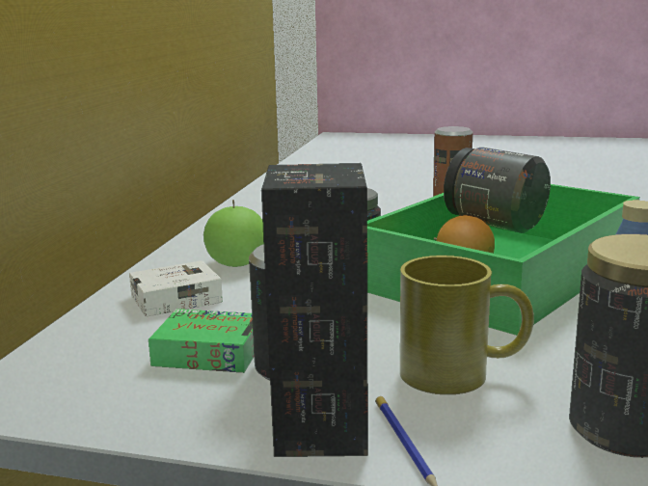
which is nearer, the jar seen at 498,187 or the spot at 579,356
The spot at 579,356.
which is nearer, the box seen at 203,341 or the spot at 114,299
The box seen at 203,341.
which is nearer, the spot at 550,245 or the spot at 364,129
The spot at 550,245.
